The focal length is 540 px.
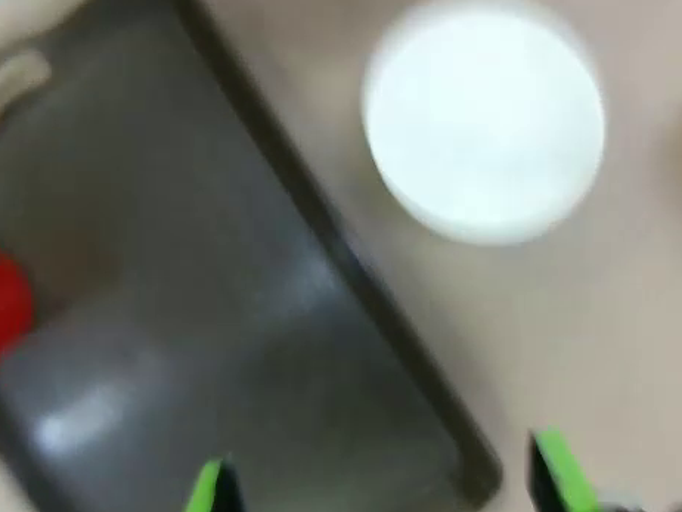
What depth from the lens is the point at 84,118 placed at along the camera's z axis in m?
0.27

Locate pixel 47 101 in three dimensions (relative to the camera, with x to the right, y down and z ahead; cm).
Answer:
(-17.1, -9.0, 27.1)

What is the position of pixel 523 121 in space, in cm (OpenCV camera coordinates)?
(7.6, -5.6, 20.9)

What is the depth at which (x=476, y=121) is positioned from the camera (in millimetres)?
214

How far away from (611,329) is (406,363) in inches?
5.34

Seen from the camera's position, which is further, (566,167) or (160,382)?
(160,382)

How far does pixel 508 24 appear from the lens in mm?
193

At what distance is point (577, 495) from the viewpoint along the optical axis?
9.5cm

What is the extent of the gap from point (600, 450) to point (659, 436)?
5.0cm

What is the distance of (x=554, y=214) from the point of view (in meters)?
0.21

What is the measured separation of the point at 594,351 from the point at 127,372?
280 millimetres

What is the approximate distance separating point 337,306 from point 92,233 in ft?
0.47

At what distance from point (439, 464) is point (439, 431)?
2.1cm

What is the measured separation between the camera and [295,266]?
0.940 ft

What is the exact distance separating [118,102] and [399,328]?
202 millimetres

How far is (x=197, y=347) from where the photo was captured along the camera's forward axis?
0.28 metres

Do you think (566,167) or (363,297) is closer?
(566,167)

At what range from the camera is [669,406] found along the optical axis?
31.3 centimetres

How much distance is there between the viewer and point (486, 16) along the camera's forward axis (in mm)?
193

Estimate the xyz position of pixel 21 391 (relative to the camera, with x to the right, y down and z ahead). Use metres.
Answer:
(-0.197, 0.084, 0.282)
